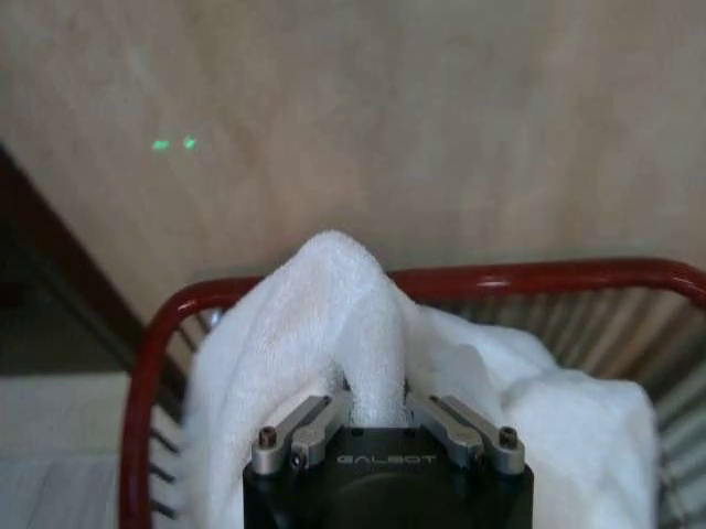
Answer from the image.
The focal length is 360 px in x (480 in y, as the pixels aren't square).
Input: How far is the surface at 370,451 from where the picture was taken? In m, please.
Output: The depth is 0.13 meters.
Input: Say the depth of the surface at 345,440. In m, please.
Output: It's 0.14 meters away.
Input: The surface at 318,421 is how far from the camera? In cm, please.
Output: The surface at 318,421 sits about 14 centimeters away.
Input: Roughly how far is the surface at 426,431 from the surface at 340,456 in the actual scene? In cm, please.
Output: 4 centimeters
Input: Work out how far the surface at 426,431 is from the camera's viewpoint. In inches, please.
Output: I'd say 6 inches.
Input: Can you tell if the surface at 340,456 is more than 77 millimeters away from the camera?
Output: yes
